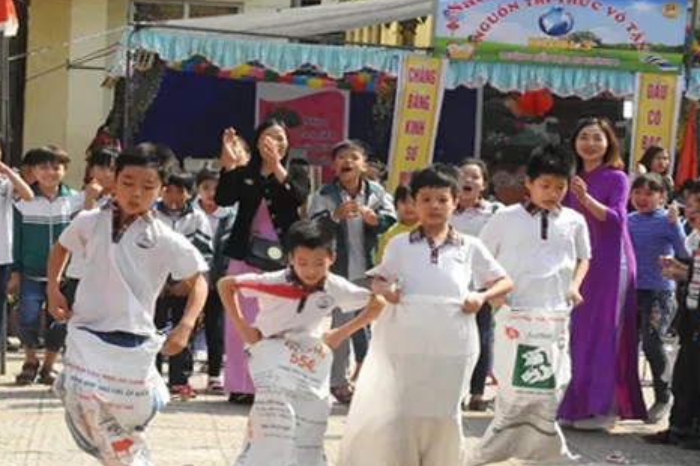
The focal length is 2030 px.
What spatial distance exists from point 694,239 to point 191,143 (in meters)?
8.27

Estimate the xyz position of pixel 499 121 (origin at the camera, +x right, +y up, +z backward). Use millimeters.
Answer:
(1539, 1152, -20909)

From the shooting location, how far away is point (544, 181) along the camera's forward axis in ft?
34.3

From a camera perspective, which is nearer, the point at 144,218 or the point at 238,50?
the point at 144,218

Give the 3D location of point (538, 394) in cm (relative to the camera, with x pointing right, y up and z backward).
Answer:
(93, -80, -999)

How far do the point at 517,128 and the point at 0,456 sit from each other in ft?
37.3

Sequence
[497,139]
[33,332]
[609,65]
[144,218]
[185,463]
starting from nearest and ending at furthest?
[144,218] → [185,463] → [33,332] → [609,65] → [497,139]

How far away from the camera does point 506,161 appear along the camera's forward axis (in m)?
20.7

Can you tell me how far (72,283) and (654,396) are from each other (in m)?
4.21

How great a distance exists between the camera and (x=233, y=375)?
13.1 meters

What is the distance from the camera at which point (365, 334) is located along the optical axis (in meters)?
13.6

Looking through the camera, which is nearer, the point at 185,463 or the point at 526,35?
the point at 185,463

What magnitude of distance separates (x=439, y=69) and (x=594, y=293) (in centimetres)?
568

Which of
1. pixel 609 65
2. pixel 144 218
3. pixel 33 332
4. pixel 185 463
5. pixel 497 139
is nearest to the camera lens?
pixel 144 218

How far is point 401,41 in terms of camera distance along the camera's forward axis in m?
28.5

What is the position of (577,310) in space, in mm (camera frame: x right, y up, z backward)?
(1390, -472, -12378)

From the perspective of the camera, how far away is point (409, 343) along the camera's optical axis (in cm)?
911

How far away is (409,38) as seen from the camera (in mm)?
27170

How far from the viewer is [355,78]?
19.2 meters

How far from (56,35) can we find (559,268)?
1559 cm

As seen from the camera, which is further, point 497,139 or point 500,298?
point 497,139

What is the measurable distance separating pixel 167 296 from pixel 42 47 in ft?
40.1

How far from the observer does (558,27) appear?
17634 millimetres
